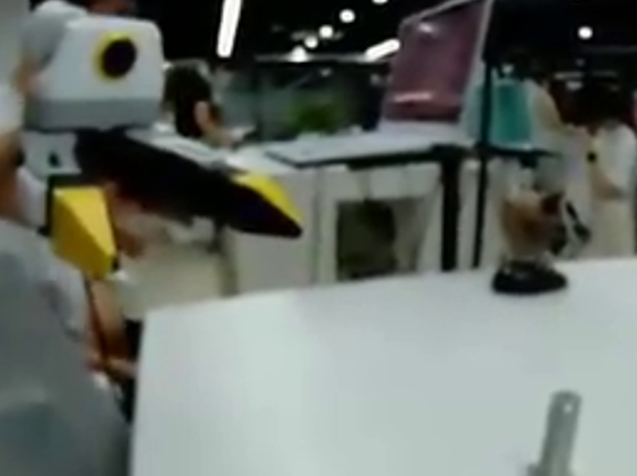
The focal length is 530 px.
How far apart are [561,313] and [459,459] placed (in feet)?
1.032

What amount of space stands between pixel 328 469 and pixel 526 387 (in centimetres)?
19.0

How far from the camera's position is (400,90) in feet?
3.282

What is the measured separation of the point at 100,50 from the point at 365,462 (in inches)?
11.65

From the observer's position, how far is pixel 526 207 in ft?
6.937

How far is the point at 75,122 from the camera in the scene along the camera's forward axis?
268mm

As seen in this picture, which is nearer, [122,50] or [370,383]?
[122,50]

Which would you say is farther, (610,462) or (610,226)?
(610,226)

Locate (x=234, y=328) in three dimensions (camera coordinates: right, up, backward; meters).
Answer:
(-0.090, -0.093, -0.547)

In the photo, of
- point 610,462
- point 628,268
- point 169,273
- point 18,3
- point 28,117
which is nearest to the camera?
point 28,117

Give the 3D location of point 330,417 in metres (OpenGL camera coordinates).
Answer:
(0.008, -0.131, -0.370)

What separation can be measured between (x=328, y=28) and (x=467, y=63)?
433.3 centimetres

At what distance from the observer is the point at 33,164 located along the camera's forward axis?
225 millimetres

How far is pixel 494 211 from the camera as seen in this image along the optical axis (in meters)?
2.375

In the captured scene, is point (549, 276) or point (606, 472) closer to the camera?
point (606, 472)

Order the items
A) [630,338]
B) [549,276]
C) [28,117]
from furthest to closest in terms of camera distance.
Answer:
[549,276] > [630,338] > [28,117]

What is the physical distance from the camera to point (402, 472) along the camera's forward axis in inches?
11.82

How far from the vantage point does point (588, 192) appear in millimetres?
1893

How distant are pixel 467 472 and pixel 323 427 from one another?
0.359 ft

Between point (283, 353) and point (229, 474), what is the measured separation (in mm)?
183

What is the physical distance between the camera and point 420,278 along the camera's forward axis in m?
0.688

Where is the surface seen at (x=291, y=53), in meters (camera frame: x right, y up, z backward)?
(-0.282, 1.740, -4.723)

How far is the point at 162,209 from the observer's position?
11.67 inches
